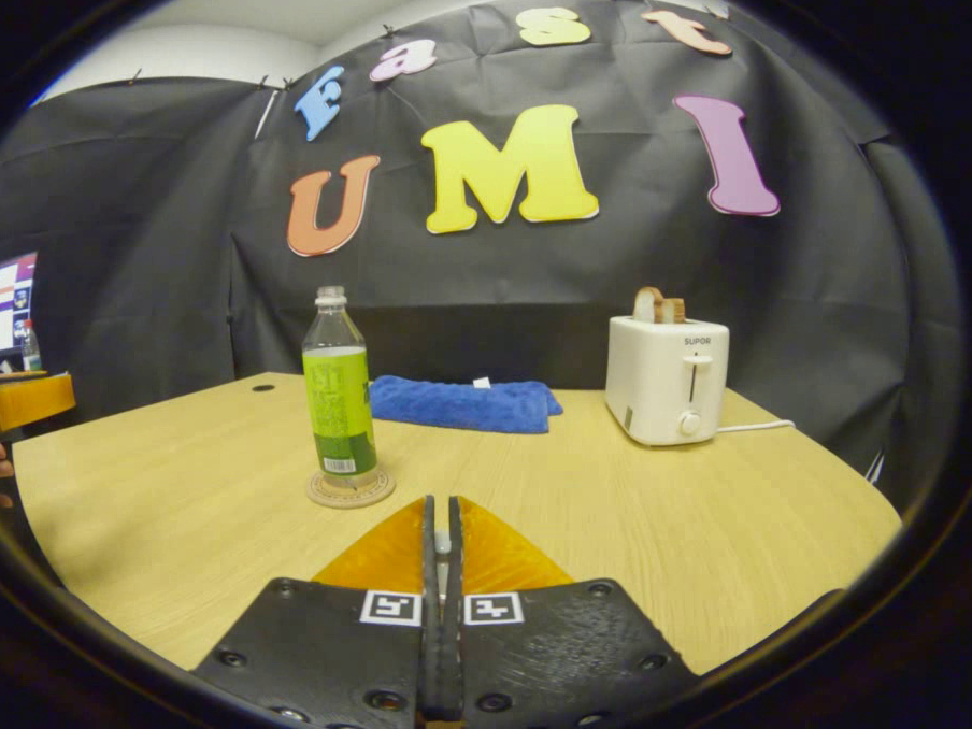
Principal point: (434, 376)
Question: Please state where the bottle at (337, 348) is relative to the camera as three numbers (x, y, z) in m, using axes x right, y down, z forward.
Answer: (-0.085, -0.026, 0.288)

